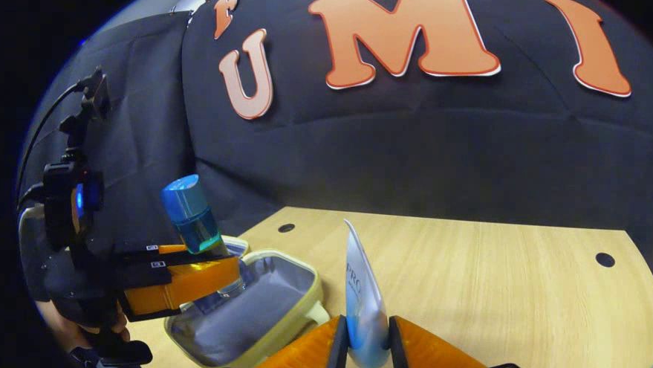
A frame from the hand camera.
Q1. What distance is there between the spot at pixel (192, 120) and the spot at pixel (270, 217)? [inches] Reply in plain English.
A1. The spot at pixel (270, 217) lies at a distance from the spot at pixel (192, 120) of about 23.1 inches.

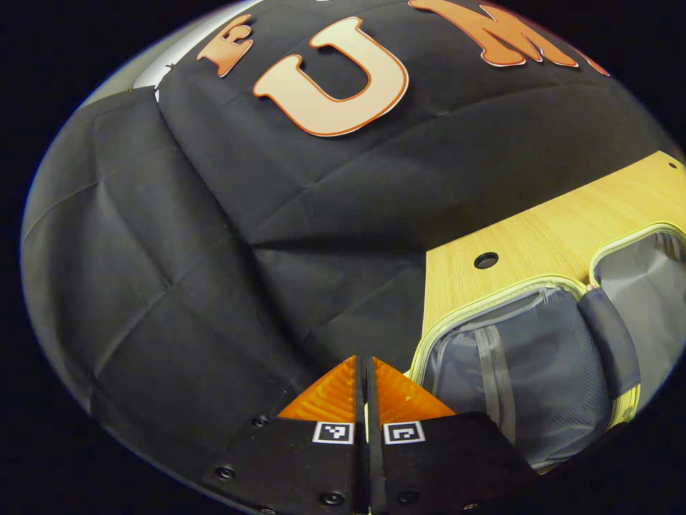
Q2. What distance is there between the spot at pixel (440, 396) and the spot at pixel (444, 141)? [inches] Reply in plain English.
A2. The spot at pixel (444, 141) lies at a distance from the spot at pixel (440, 396) of about 19.5 inches.

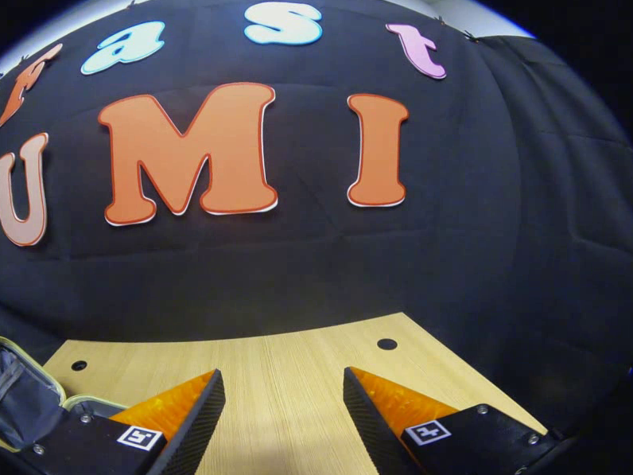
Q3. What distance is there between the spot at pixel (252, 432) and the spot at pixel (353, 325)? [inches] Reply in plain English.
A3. The spot at pixel (353, 325) lies at a distance from the spot at pixel (252, 432) of about 16.7 inches.

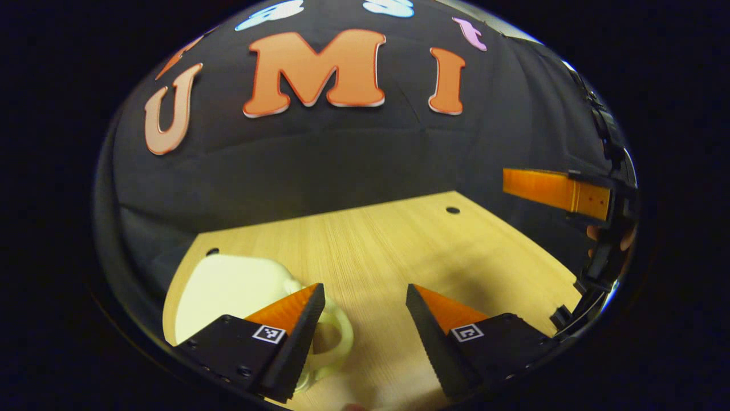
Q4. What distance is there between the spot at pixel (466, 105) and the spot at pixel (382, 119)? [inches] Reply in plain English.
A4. The spot at pixel (382, 119) lies at a distance from the spot at pixel (466, 105) of about 13.6 inches.

